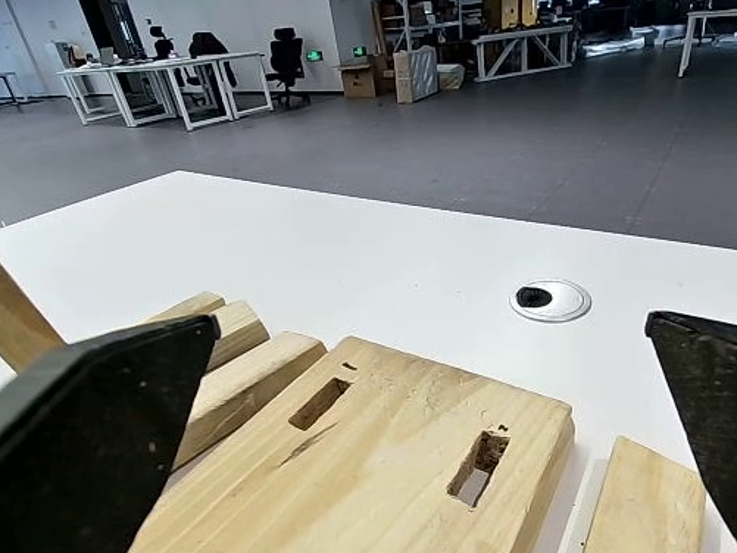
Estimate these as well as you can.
Say the depth of the spot at pixel (611, 519). Answer in millimeters. 144 mm
what depth is the spot at pixel (418, 366) at
Answer in millimeters. 228 mm
Please tell me the depth of the spot at pixel (392, 393) as seen from the camera. Answer in millimeters. 214 mm
Could you estimate how far the spot at pixel (359, 346) is from the camera in millimeters? 252 mm
i need the depth for the spot at pixel (84, 477)
Answer in millimeters. 66 mm
What depth would a depth sensor at the camera report for the spot at pixel (237, 366) in millimeters? 257 mm
Camera-to-spot at pixel (430, 215) range in millimeters? 492 mm
